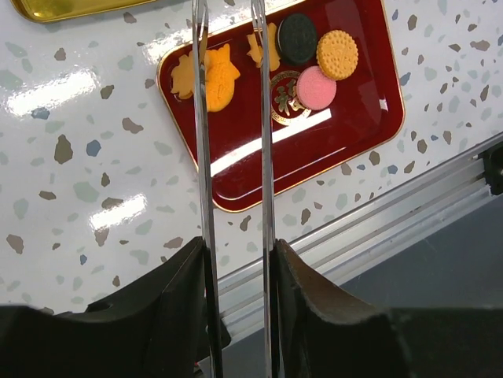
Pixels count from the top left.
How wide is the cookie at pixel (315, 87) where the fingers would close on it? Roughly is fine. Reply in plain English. Something like 4 centimeters.
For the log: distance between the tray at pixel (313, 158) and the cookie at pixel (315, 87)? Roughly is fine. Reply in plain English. About 8 centimeters, straight-line.
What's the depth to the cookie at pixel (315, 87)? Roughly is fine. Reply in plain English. It's about 32 centimeters away.
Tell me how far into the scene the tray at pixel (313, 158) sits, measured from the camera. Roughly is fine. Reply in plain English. The depth is 35 centimeters.
